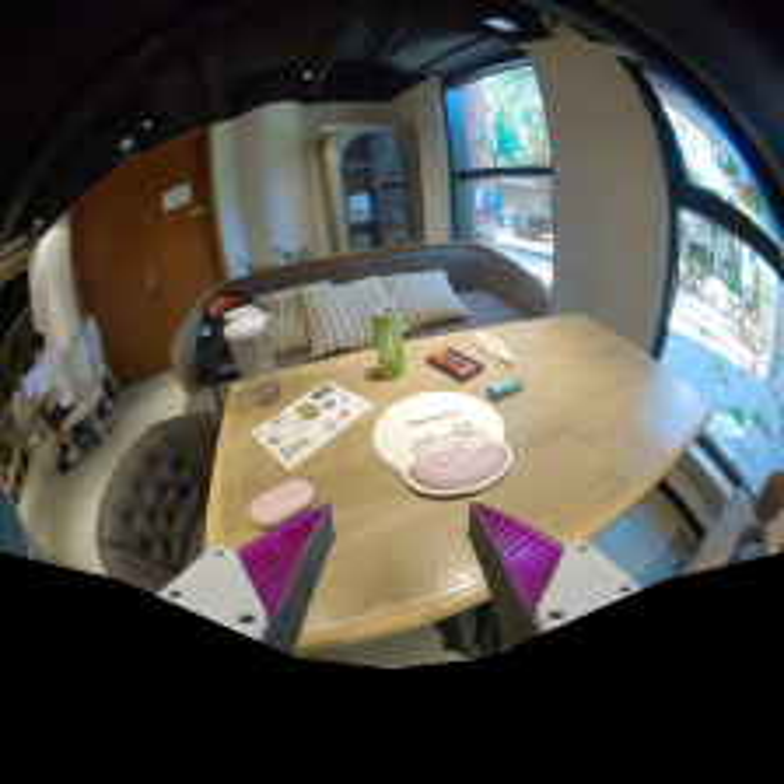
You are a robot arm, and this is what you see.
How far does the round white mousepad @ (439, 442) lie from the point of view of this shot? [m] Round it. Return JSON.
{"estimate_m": 0.50}
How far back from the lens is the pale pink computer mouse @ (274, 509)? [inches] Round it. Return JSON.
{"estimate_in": 16}
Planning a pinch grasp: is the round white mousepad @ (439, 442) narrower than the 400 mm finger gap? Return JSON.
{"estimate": true}
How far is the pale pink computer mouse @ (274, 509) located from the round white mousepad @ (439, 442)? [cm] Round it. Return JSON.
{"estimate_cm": 28}
